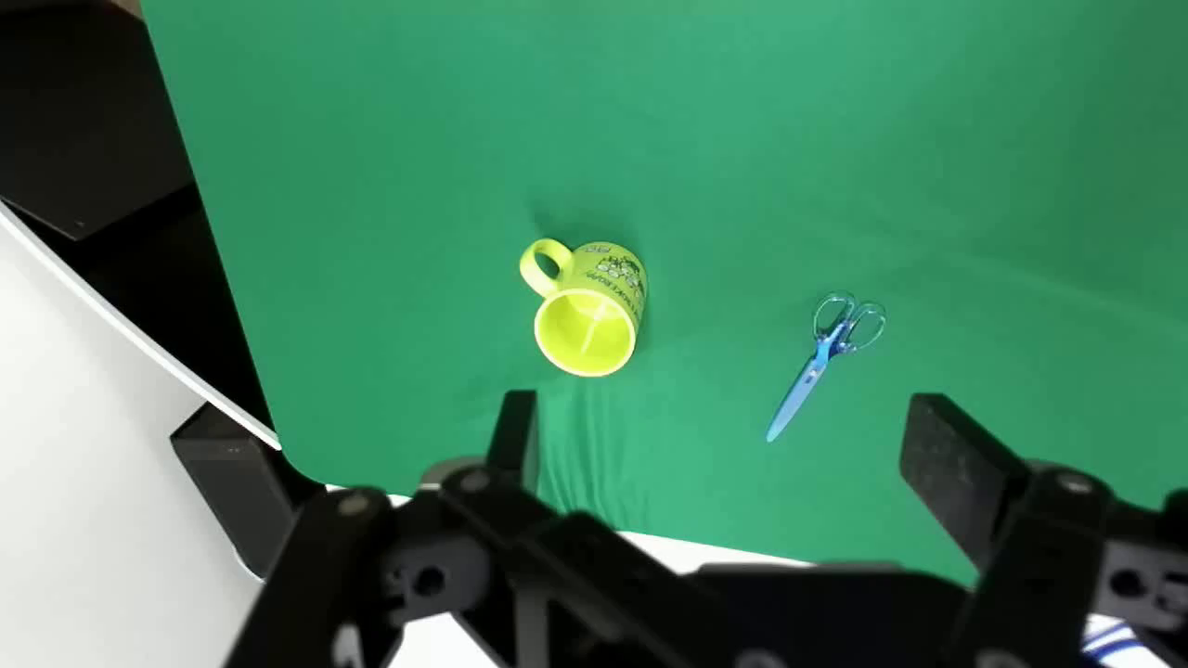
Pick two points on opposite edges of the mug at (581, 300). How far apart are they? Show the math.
Real size ≈ 12.0 cm
Edge pixels: (576, 374), (585, 244)
Size in pixels = √((585 − 576)² + (374 − 244)²) = 130 px
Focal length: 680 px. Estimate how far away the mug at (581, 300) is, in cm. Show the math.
Depth = focal length × real size ÷ size in pixels = 680 × 12.0 ÷ 130 = 62.8 cm
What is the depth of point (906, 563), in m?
0.780
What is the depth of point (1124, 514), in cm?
11.5
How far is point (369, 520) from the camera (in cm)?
10.4
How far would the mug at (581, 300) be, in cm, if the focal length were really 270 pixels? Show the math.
Depth = focal length × real size ÷ size in pixels = 270 × 12.0 ÷ 130 = 24.9 cm
